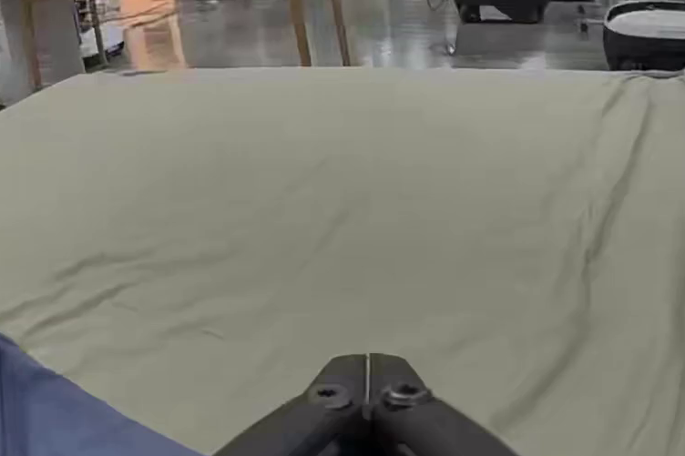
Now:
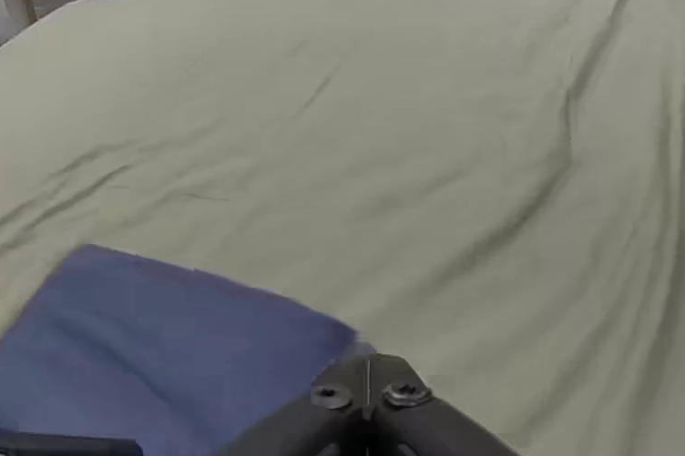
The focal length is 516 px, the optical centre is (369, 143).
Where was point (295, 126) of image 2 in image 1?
[311, 263]
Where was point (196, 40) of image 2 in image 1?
[207, 145]
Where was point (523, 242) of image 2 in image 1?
[544, 413]
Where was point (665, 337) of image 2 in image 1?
out of view
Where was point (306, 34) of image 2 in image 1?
[321, 154]
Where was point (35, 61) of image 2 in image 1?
[38, 136]
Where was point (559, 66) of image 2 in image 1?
[578, 217]
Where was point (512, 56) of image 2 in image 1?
[531, 202]
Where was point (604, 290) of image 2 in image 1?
out of view
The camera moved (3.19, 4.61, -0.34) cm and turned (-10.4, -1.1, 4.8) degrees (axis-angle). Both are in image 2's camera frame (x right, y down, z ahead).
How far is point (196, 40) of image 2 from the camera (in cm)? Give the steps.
In image 1: (207, 145)
Lens distortion: too large to triangulate
Depth by eye ~ 80.0 cm
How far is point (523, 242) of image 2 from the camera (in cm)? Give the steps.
In image 1: (544, 413)
Lens distortion: too large to triangulate
Depth by eye ~ 32.4 cm
